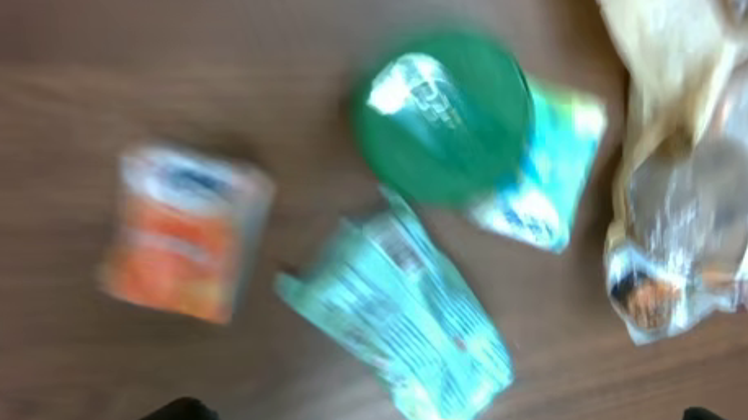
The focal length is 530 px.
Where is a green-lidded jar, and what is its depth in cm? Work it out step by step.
Location: (443, 100)
Edges: (365, 159), (524, 77)
Apparent span = sqrt((524 - 365)**2 + (159 - 77)**2) = 179 px
Physical span ~ 6.4 cm
Depth = focal length * physical span / apparent span = 530 * 6.4 / 179 = 18.9 cm
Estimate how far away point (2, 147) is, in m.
0.24
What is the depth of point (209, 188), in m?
0.23
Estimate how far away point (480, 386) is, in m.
0.28
